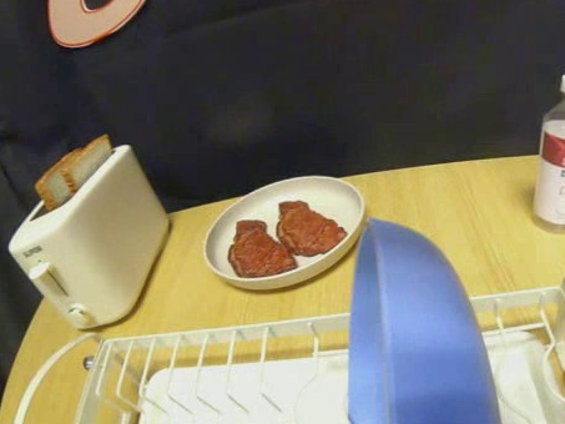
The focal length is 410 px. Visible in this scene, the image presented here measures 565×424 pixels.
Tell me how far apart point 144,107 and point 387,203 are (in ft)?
1.514

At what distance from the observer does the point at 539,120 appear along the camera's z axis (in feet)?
1.759

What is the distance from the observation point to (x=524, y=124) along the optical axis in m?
0.547

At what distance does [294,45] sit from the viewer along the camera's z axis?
0.562 meters

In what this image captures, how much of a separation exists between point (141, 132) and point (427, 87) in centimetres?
47.9

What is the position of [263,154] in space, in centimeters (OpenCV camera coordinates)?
(-3.6, -10.9, 67.5)

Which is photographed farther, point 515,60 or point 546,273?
point 515,60

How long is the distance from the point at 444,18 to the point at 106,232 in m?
0.522

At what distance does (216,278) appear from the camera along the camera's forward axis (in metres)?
0.455

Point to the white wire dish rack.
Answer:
(212, 410)

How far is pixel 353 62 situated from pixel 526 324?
1.543 feet

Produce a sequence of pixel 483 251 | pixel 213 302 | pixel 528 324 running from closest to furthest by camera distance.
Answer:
pixel 528 324 → pixel 483 251 → pixel 213 302

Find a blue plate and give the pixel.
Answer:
[424, 410]

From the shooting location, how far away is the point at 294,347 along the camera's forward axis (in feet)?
1.065

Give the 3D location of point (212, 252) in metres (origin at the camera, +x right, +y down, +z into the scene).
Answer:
(-0.082, 0.049, 0.470)

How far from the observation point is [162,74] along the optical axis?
0.619 metres

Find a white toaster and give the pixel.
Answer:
(90, 230)

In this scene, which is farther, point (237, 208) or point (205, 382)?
point (237, 208)

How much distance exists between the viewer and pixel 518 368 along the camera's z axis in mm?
235

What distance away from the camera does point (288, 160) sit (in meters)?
0.672
